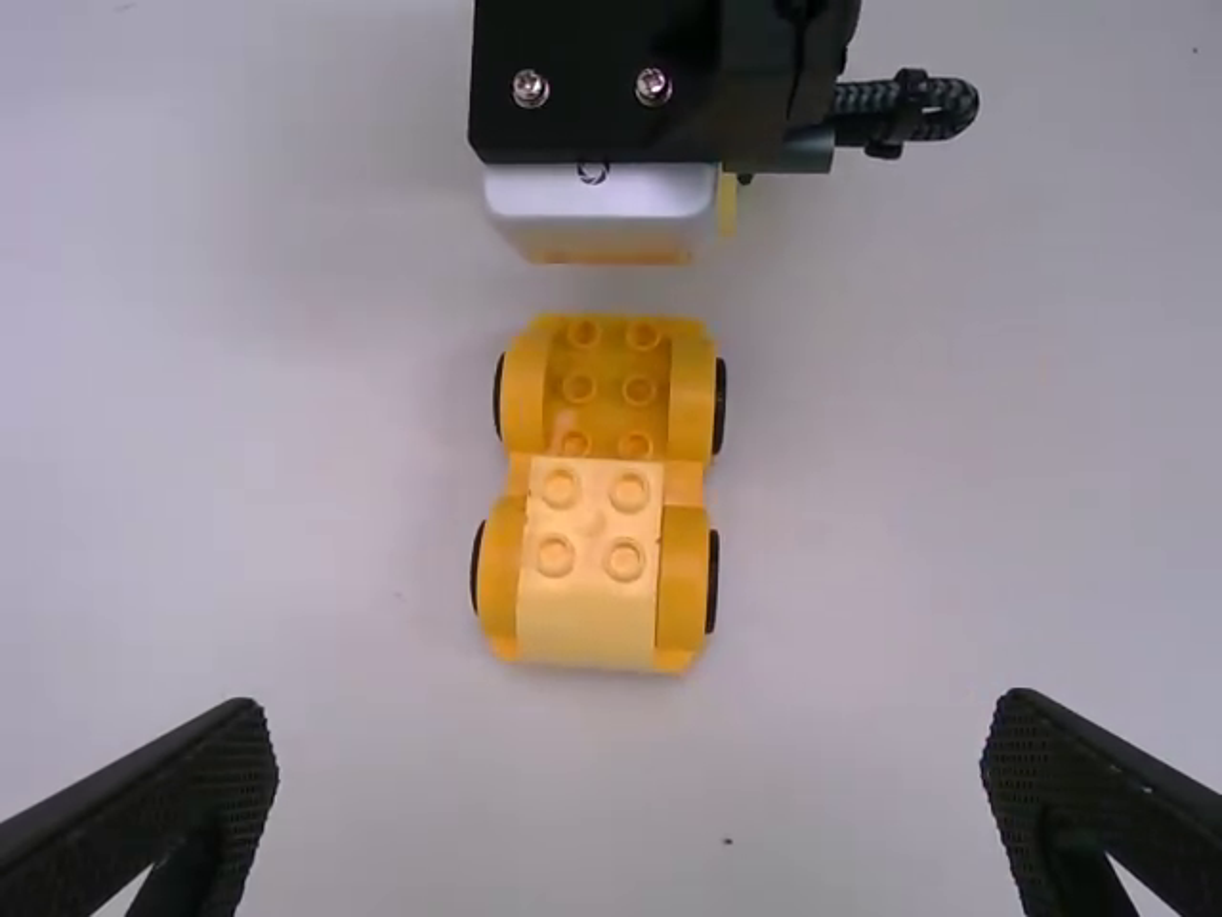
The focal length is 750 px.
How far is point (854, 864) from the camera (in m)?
0.184
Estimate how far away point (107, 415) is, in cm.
22.7
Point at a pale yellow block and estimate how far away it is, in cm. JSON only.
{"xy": [592, 539], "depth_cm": 17.0}
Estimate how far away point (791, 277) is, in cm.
23.1
